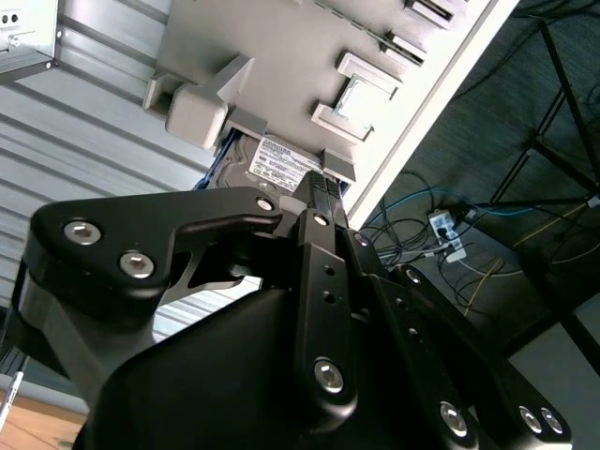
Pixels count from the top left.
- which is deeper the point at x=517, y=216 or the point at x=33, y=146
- The point at x=517, y=216
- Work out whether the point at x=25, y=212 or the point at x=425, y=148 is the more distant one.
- The point at x=425, y=148
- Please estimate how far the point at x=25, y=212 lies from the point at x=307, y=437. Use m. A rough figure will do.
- Around 0.49 meters
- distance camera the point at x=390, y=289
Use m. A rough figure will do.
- Around 0.10 meters
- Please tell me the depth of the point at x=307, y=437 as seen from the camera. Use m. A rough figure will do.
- Around 0.06 meters
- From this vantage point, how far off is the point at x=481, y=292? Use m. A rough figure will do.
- Around 1.54 meters
